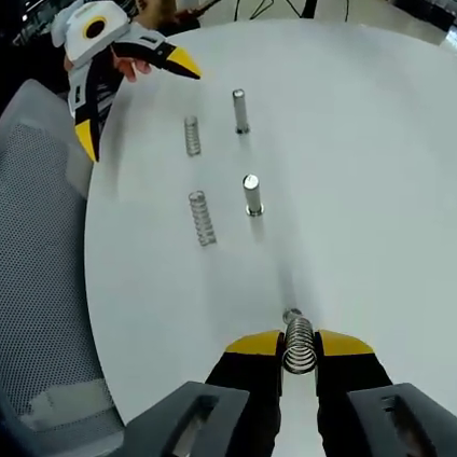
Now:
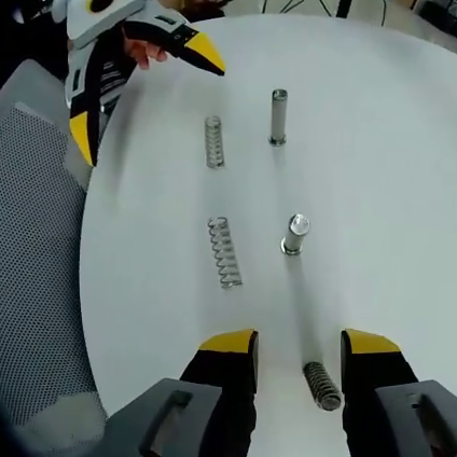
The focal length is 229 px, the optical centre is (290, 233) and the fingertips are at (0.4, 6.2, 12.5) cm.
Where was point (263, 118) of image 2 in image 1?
[232, 113]
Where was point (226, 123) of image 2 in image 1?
[202, 120]
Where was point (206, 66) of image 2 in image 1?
[185, 73]
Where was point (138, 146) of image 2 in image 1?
[131, 144]
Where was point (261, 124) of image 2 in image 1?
[230, 118]
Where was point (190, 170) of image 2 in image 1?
[174, 160]
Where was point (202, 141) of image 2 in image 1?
[182, 136]
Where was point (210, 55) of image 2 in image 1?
[188, 64]
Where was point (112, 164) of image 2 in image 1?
[110, 161]
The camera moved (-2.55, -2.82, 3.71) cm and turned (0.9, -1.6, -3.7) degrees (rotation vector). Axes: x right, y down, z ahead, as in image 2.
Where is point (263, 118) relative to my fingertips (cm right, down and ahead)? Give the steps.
Match in image 1: (232, 113)
Lens distortion: too large to triangulate
Depth by eye ~ 20.7 cm
Right of the camera ~ -2.7 cm
Down from the camera ~ -11.6 cm
Offset = (right, down, depth) - fingertips = (-2.7, -11.6, 20.7) - (0.4, 6.2, 12.5) = (-3.1, -17.8, 8.2) cm
Between the fingers? no
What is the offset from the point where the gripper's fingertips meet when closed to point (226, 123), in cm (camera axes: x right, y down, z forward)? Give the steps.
Match in image 1: (202, 120)
Lens distortion: too large to triangulate
Depth by eye ~ 20.3 cm
Right of the camera ~ -6.4 cm
Down from the camera ~ -11.0 cm
Offset = (right, down, depth) - fingertips = (-6.4, -11.0, 20.3) - (0.4, 6.2, 12.5) = (-6.8, -17.2, 7.8) cm
Between the fingers? no
